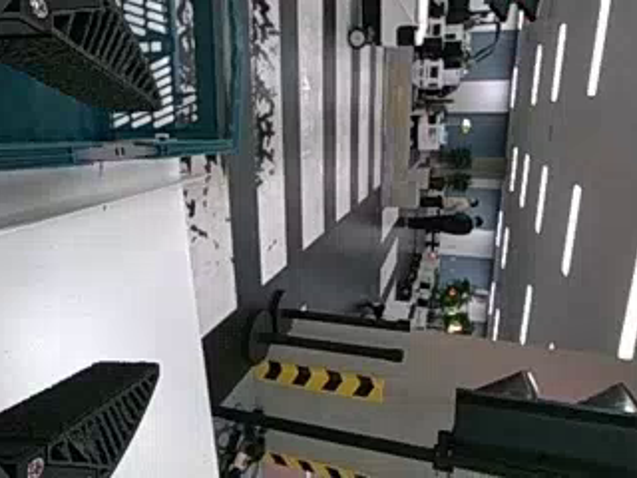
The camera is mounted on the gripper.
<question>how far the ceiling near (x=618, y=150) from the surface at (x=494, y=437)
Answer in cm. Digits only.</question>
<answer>411.6</answer>
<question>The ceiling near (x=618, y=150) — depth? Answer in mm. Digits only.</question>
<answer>4423</answer>
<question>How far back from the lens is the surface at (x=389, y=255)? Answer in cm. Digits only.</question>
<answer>782.7</answer>
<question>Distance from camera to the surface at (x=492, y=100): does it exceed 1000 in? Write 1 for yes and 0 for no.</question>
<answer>0</answer>
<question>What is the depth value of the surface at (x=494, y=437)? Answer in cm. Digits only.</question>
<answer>157.8</answer>
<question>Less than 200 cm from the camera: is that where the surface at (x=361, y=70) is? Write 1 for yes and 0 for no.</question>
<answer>0</answer>
